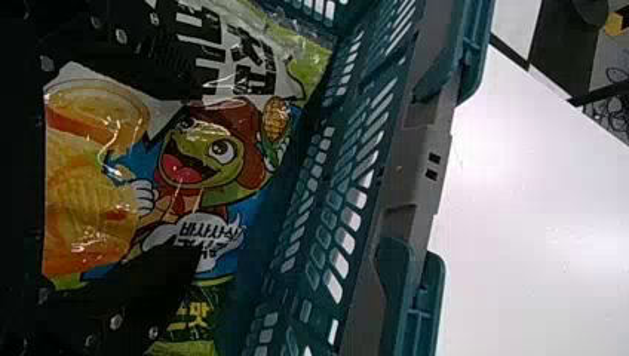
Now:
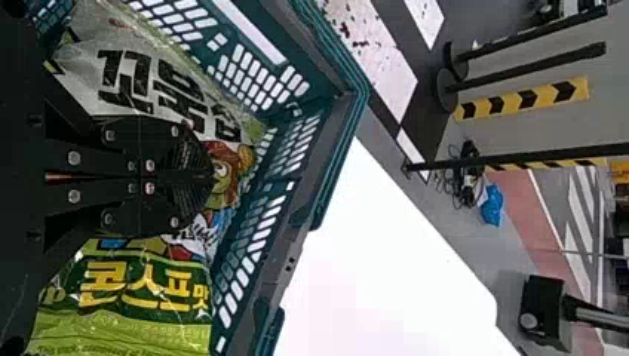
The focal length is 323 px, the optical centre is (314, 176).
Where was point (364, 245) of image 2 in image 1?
[529, 186]
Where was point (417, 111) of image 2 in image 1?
[549, 36]
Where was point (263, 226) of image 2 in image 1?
[370, 134]
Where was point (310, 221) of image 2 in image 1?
[456, 80]
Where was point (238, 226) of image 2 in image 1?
[335, 155]
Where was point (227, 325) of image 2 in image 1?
[338, 298]
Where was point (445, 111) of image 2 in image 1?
[591, 28]
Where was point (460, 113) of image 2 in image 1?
[616, 23]
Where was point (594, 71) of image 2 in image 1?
out of view
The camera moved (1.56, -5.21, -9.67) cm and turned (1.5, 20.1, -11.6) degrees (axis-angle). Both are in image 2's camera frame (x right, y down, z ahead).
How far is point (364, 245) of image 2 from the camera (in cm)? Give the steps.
Same point in image 1: (529, 186)
Lens distortion: small
With the camera's turn undone = (529, 186) rotated by (-1.5, -20.1, 11.6) degrees = (387, 219)
Shift in y = 219 - 245 = -26 px
Pixels from centre = 219 - 176 = 43 px
Depth = (focal length * move down - pixels from centre * move ahead) / shift = (323 * (-5.21) - 43 * (-9.67)) / (-26) = (-1682.83 - (-415.81)) / (-26) = -1267.02 / (-26) = 48.7 cm
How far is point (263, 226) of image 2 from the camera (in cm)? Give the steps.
Same point in image 1: (370, 134)
Lens distortion: small
With the camera's turn undone = (370, 134) rotated by (-1.5, -20.1, 11.6) degrees = (263, 143)
Shift in y = 143 - 226 = -83 px
Pixels from centre = 143 - 176 = -33 px
Depth = (focal length * move down - pixels from centre * move ahead) / shift = (323 * (-5.21) - (-33) * (-9.67)) / (-83) = (-1682.83 - 319.11) / (-83) = -2001.94 / (-83) = 24.1 cm
